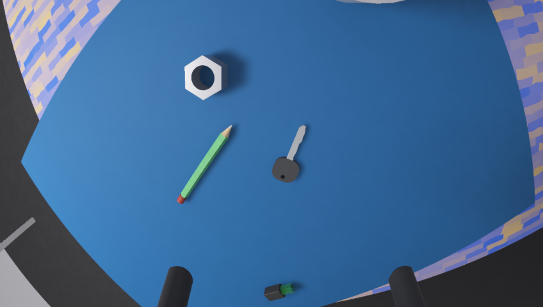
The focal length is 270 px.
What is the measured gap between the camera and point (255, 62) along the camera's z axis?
212 millimetres

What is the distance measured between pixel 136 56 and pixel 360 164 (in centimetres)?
23.3

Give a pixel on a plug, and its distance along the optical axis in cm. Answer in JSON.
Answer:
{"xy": [278, 291], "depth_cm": 29.7}

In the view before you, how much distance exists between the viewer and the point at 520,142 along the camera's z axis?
0.194 m

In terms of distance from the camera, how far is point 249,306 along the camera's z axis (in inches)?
13.39

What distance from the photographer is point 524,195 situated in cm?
21.3

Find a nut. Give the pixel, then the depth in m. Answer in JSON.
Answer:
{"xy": [196, 81], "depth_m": 0.217}

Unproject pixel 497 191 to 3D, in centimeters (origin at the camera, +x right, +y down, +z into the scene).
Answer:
(24.6, 4.1, 21.8)

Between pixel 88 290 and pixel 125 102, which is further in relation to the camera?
pixel 88 290

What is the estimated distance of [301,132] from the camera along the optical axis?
0.744ft

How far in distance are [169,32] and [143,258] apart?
303 mm

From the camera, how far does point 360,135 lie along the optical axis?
222mm

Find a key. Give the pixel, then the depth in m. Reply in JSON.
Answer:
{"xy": [288, 162], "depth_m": 0.239}

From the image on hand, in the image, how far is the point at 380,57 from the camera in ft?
0.638

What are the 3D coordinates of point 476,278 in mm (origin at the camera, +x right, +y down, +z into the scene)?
(473, 290, 449)

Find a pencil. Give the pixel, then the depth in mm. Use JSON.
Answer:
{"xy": [204, 164], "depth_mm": 249}

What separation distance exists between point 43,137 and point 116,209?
0.519ft

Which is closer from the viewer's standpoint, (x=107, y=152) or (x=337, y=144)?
(x=337, y=144)

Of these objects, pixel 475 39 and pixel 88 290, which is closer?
pixel 475 39

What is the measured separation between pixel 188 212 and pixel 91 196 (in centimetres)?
15.7

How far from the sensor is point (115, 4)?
0.677 ft
